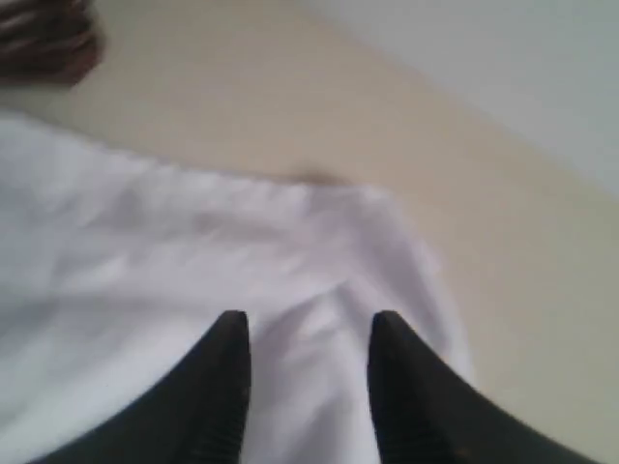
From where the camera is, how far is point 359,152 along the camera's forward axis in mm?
302

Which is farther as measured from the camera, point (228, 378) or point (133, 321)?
point (133, 321)

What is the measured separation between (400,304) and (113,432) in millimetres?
216

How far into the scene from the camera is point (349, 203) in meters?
0.283

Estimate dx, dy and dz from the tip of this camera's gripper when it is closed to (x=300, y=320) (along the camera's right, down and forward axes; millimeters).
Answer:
(-6, 22, 124)

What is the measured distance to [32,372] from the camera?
198 millimetres

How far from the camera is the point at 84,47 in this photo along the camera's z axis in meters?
0.252

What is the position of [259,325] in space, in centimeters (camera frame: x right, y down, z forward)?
(-2.4, 5.6, 23.7)

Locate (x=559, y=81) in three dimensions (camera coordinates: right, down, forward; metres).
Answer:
(0.155, -0.080, 0.297)

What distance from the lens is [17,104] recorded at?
243mm

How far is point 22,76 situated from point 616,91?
1.088 feet

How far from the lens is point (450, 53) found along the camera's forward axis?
0.315 meters

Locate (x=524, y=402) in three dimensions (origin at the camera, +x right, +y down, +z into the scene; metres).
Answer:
(0.120, 0.106, 0.267)

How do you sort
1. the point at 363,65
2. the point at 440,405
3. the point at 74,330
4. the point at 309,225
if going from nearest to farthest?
the point at 440,405 < the point at 74,330 < the point at 309,225 < the point at 363,65

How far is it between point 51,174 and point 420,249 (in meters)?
0.203

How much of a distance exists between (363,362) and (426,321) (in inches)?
1.82

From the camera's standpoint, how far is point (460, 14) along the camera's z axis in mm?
287

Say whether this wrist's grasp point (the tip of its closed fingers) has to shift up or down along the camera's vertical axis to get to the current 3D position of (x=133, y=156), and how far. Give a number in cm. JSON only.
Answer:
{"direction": "up", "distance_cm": 6.3}

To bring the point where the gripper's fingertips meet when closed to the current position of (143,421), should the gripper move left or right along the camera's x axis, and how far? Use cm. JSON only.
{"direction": "left", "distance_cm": 2.6}

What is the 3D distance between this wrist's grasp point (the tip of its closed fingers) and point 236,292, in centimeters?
12.5

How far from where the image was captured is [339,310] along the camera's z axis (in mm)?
254

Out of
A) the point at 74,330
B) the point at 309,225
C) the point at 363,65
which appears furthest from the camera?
the point at 363,65

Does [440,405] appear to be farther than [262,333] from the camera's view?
No

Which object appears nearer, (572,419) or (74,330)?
(74,330)

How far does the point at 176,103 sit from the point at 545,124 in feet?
0.806

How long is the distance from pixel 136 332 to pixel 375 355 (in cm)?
14.4

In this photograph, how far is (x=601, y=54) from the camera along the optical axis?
269mm
